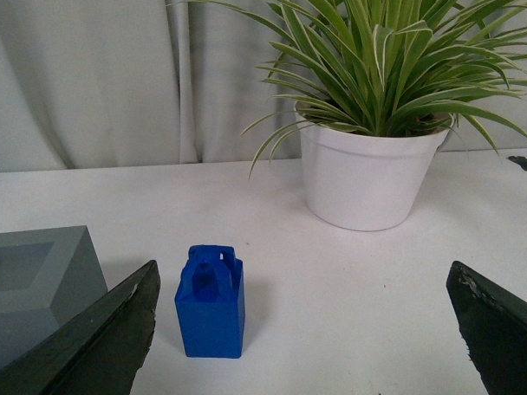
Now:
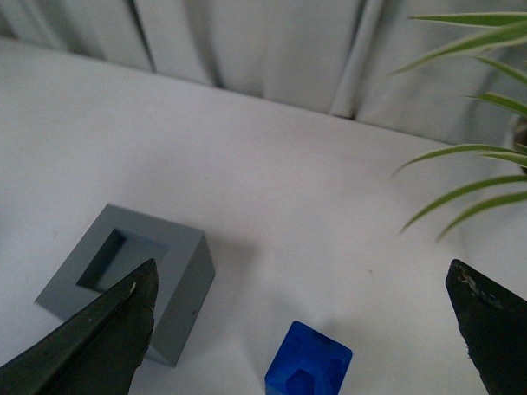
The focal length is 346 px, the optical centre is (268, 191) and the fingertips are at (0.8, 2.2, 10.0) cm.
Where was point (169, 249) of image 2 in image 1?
[53, 245]
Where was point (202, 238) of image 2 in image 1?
[85, 233]
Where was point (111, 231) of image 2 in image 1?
out of view
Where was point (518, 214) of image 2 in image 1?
[318, 148]
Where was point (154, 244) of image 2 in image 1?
[36, 249]
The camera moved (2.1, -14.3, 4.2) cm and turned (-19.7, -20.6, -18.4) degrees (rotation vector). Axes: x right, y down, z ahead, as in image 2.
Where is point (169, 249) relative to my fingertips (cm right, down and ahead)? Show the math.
In image 1: (53, 245)
Lens distortion: small
With the camera's turn undone = (53, 245) rotated by (19.7, 20.6, 18.4) degrees = (207, 81)
Shift in y = 81 - 249 = -168 px
Pixels from centre = 81 - 191 = -110 px
Depth = (focal length × move down - pixels from centre × move ahead) / shift = (346 × (-14.3) - (-110) × 4.2) / (-168) = (-4947.8 - (-462)) / (-168) = -4485.8 / (-168) = 26.7 cm
Right of the camera = (x - centre x) × depth / focal length = (169 - 268) × 26.7 / 346 = -7.6 cm
Down from the camera = (y - centre y) × depth / focal length = (249 - 191) × 26.7 / 346 = 4.5 cm
From the fingertips = (right, down, depth) - fingertips = (-7.6, 4.5, 26.7) - (0.8, 2.2, 10.0) = (-8.4, 2.3, 16.7) cm
Between the fingers? no
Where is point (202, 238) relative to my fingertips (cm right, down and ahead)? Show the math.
In image 1: (85, 233)
Lens distortion: small
With the camera's turn undone = (85, 233) rotated by (19.7, 20.6, 18.4) degrees = (234, 78)
Shift in y = 78 - 238 = -160 px
Pixels from centre = 78 - 191 = -113 px
Depth = (focal length × move down - pixels from centre × move ahead) / shift = (346 × (-14.3) - (-113) × 4.2) / (-160) = (-4947.8 - (-474.6)) / (-160) = -4473.2 / (-160) = 28.0 cm
Right of the camera = (x - centre x) × depth / focal length = (202 - 268) × 28.0 / 346 = -5.3 cm
Down from the camera = (y - centre y) × depth / focal length = (238 - 191) × 28.0 / 346 = 3.8 cm
From the fingertips = (right, down, depth) - fingertips = (-5.3, 3.8, 28.0) - (0.8, 2.2, 10.0) = (-6.1, 1.6, 18.0) cm
Between the fingers? no
